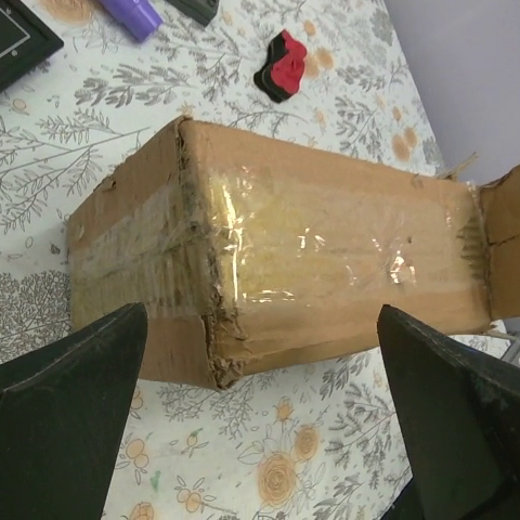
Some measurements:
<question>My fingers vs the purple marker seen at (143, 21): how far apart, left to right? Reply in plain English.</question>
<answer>Roughly 0.098 meters left for the purple marker seen at (143, 21).</answer>
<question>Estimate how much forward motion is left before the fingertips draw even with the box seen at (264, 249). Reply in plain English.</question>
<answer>About 0.025 meters, forward only.</answer>
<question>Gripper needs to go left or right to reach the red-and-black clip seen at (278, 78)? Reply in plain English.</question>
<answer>The answer is right.</answer>
